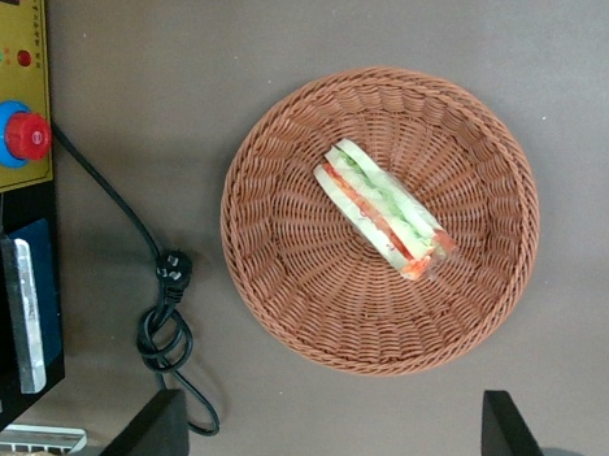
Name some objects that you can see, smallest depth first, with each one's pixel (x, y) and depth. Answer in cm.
- wrapped bread: [381, 208], 41.4 cm
- wicker basket: [300, 268], 52.0 cm
- black power cord: [164, 338], 56.0 cm

